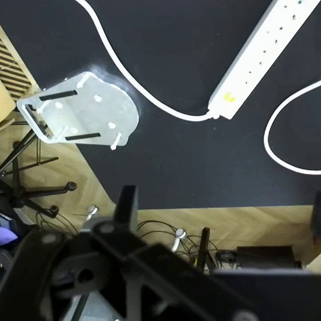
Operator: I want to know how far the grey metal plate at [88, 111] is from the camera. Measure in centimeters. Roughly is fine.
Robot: Approximately 70 centimeters.
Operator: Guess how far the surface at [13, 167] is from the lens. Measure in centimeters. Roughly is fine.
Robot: Approximately 202 centimeters.
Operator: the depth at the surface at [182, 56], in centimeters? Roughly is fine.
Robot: Approximately 58 centimeters.
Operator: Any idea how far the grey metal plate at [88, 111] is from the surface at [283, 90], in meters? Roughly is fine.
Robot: Approximately 0.39 meters.
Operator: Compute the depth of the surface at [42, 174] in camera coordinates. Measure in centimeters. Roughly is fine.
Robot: Approximately 219 centimeters.
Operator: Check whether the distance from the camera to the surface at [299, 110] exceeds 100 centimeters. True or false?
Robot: False.
